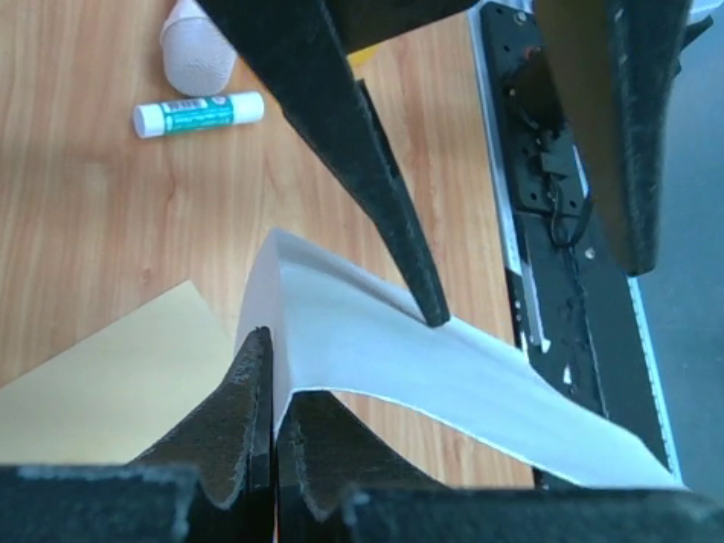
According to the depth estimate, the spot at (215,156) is 41 cm from the camera.
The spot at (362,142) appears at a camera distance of 14 cm.
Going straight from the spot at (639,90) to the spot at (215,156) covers 32 cm.
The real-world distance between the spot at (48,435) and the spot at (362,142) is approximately 26 cm.
